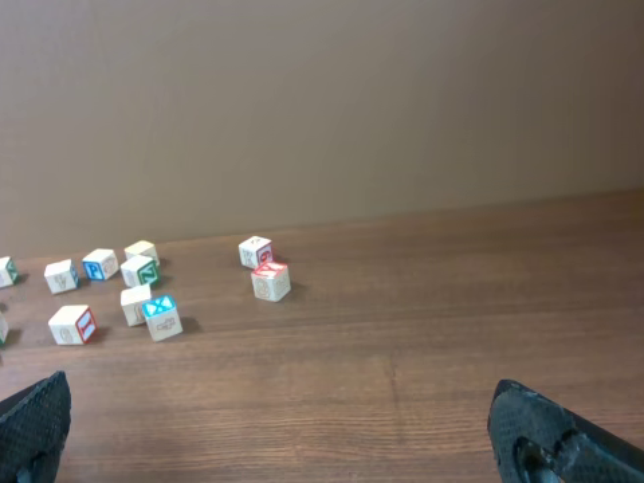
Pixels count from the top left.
Operator: What's the distance from my viewpoint to the spot at x=380, y=98? Answer in inches.
Robot: 22.2
Operator: Camera-to-spot at x=39, y=324 range? Answer in inches.
Robot: 18.1
Operator: How far is the spot at x=39, y=324 located from the spot at x=204, y=163? Answer in inches.
Robot: 11.2
Operator: In terms of distance from the camera, does the spot at x=204, y=163 exceed the spot at x=482, y=374? True or false?
Robot: True.
Operator: So how much further back is the spot at x=507, y=113 than the spot at x=285, y=286, then? Answer in inches.
Robot: 4.5
Operator: Tell me the distance between the camera and the spot at x=128, y=184. Answer in inches.
Robot: 23.3
